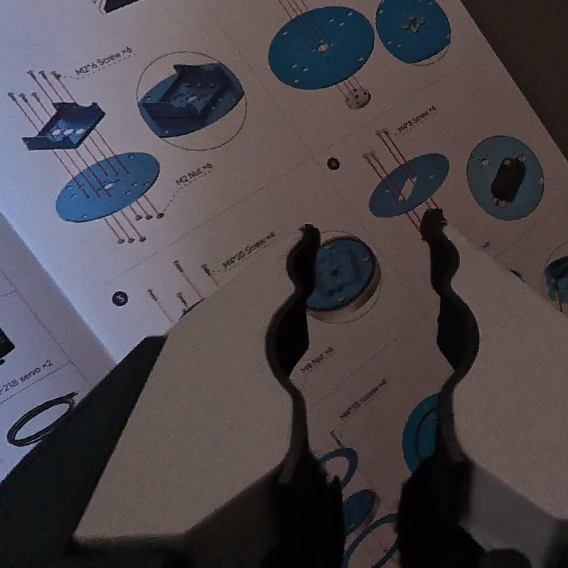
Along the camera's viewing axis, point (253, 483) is 7 cm out.
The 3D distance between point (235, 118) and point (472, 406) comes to 17 cm.
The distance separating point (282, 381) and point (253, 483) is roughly 2 cm.
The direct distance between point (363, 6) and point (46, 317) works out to 18 cm.
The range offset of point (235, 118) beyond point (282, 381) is 13 cm.
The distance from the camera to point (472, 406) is 8 cm.
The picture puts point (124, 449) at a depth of 8 cm.
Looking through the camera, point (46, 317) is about 20 cm away.
